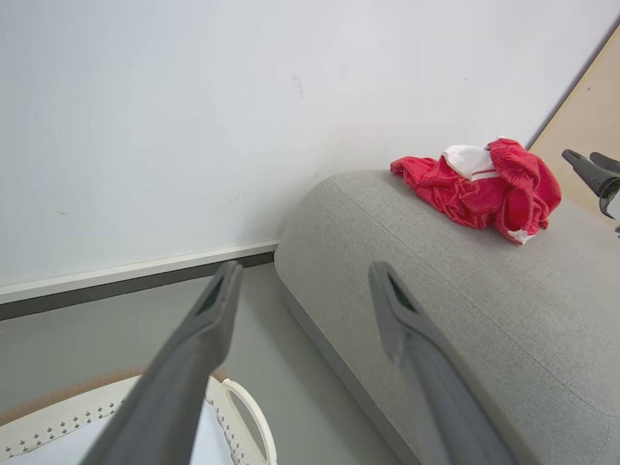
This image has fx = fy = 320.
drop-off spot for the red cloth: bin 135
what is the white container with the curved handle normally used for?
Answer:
it's normally used for holding and carrying things like laundry.
Check the photo: how much farther is the spot at [523, 298] than the basket at pixel [77, 413]?
Answer:
3 inches
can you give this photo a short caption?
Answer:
a gripper reaches out near a crumpled red and white cloth lying on grey upholstered furniture.
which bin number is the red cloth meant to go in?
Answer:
it's meant to go in bin 135.
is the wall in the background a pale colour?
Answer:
yes, it's pale
How far off is the seat at pixel [497, 290] from whoever took this picture?
Answer:
16 inches
